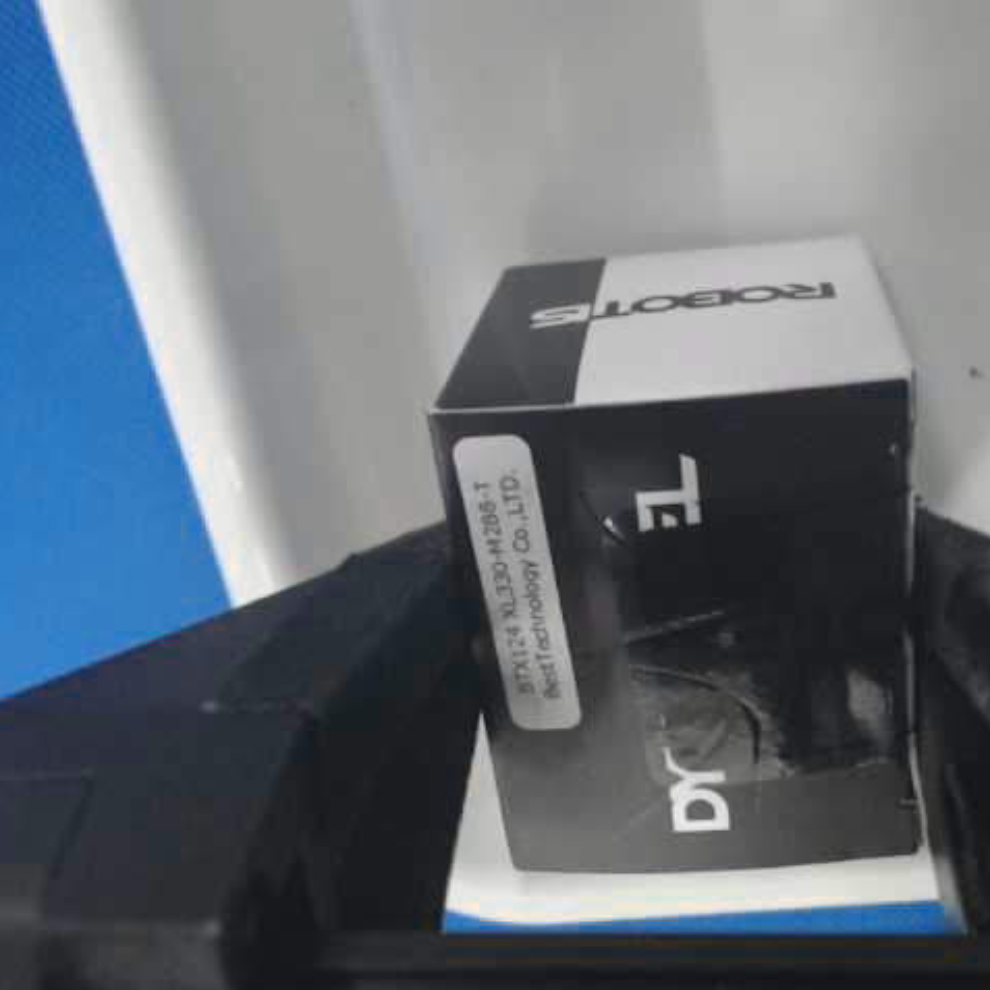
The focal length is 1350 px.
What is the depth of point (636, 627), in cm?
14.1
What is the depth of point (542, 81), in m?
0.172
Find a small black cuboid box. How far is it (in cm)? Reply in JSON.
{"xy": [675, 430], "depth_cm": 13.0}
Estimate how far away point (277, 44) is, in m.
0.164
